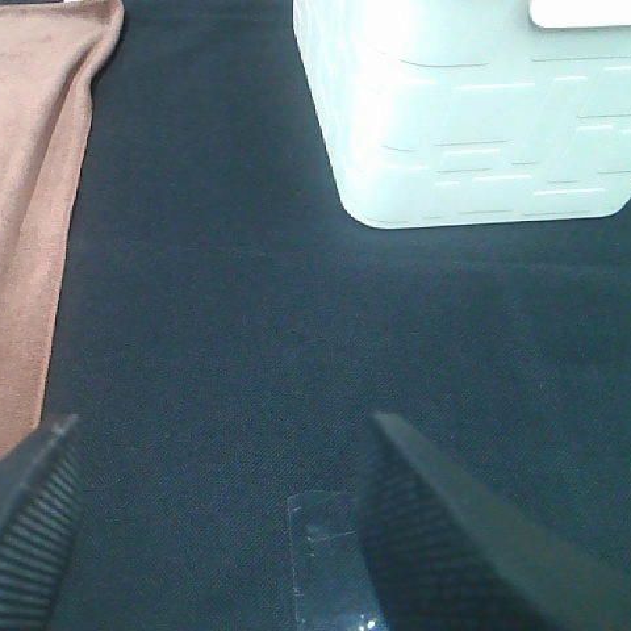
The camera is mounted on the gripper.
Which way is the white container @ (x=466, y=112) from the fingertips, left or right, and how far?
Right by 13.7 centimeters.

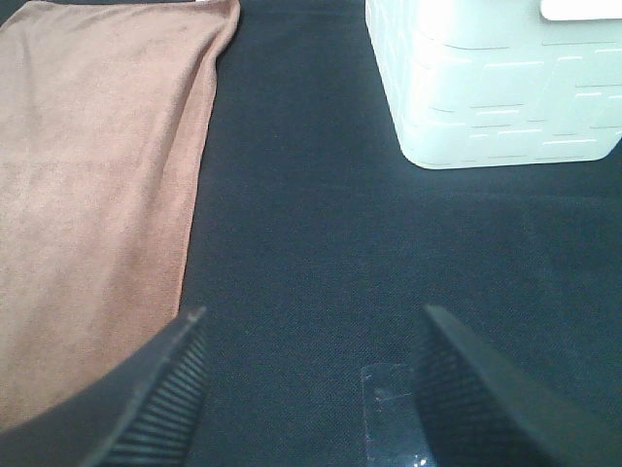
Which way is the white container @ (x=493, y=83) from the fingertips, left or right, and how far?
Right by 13.7 centimeters.

